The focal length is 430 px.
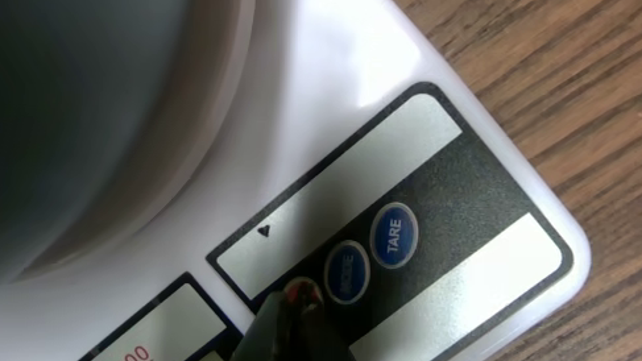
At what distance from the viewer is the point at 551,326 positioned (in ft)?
0.385

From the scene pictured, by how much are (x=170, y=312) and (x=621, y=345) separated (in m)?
0.116

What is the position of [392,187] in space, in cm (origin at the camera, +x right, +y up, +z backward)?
(1.6, -0.2, -10.1)

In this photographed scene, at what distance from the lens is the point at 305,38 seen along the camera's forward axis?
98 mm

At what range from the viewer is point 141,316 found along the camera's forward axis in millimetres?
108

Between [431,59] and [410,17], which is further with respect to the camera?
[410,17]

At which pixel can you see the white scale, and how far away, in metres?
[429, 83], 0.097 metres

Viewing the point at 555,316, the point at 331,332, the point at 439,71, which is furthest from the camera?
the point at 555,316

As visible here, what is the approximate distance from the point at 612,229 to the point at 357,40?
0.270 ft

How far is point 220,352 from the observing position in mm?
109

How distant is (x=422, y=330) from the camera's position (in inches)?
4.16

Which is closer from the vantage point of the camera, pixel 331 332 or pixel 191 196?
pixel 331 332

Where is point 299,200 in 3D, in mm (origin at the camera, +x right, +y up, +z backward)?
(-5, -5, -102)

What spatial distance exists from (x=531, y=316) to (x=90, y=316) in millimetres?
110

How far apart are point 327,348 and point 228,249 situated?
0.146ft

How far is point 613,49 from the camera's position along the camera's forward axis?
0.112 meters

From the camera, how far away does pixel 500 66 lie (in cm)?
11.6

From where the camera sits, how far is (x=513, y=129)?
0.116 meters
